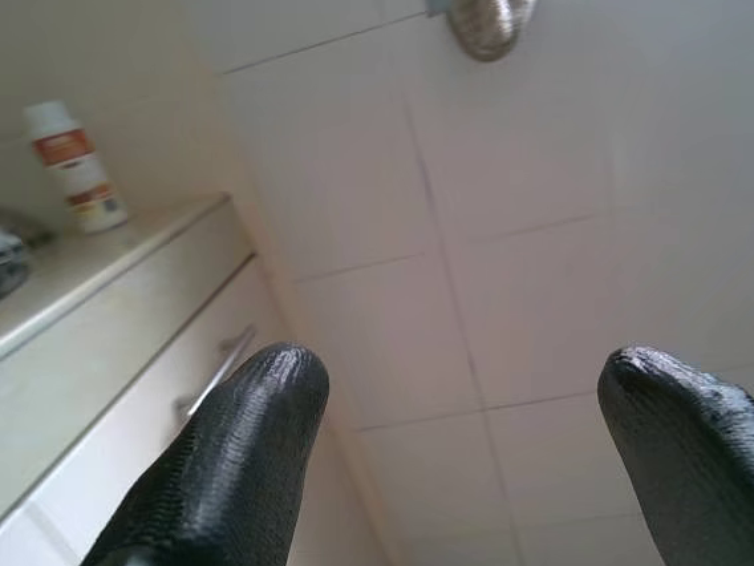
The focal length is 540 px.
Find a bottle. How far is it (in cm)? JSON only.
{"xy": [63, 145], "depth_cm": 53.3}
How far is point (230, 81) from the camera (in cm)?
55.3
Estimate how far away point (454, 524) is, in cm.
82.1
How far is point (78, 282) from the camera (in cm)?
39.2
